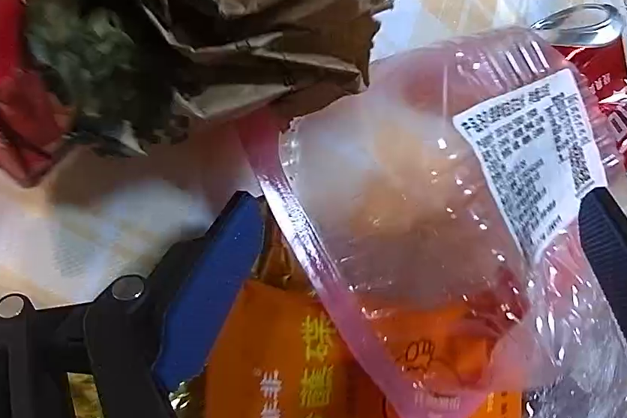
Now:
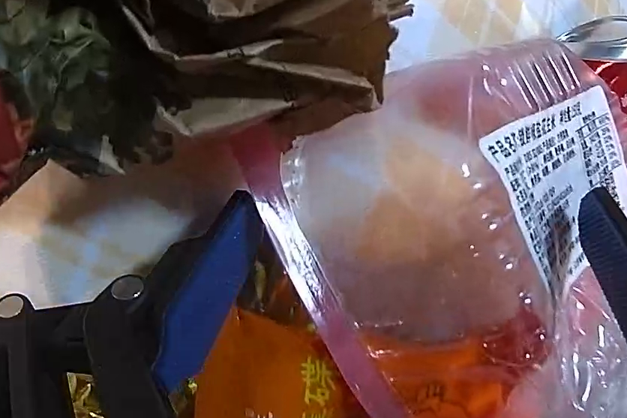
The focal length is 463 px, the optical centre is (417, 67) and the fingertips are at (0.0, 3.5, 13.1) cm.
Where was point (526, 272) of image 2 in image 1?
[499, 234]
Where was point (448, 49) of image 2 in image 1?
[428, 38]
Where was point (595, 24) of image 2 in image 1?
[568, 12]
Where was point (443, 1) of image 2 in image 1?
out of view
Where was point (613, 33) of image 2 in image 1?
[585, 20]
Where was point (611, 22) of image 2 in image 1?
[583, 9]
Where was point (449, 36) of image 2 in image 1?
[430, 25]
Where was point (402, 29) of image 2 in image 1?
[384, 21]
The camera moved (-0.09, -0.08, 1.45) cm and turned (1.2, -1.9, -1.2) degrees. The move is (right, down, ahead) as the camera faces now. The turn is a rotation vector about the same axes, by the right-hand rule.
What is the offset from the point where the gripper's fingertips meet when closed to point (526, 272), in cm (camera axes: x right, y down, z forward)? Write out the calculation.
Match in image 1: (499, 234)
Lens distortion: too large to triangulate
Depth ≈ 11.5 cm
Right of the camera ≈ 3.0 cm
Down from the camera ≈ 5.6 cm
From the fingertips = (right, down, depth) − fingertips = (3.0, 5.6, 11.5) − (0.0, 3.5, 13.1) = (3.0, 2.1, -1.6) cm
Between the fingers? maybe
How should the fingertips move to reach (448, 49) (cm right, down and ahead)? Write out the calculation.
Match in image 1: (428, 38)
Lens distortion: small
Corrected for the turn = (428, 38) rotated by (-1.2, 1.9, 1.2) degrees = (444, 48)
Parallax in x = 444 − 448 = -4 px, too small to triangulate
Depth ≈ 19.2 cm
Right of the camera = (x − centre x) × depth ÷ focal length = (448 − 417) × 19.2 ÷ 463 = 1.3 cm
Down from the camera = (y − centre y) × depth ÷ focal length = (49 − 67) × 19.2 ÷ 463 = -0.7 cm
From the fingertips = (right, down, depth) − fingertips = (1.3, -0.7, 19.2) − (0.0, 3.5, 13.1) = (1.3, -4.2, 6.1) cm
Between the fingers? no
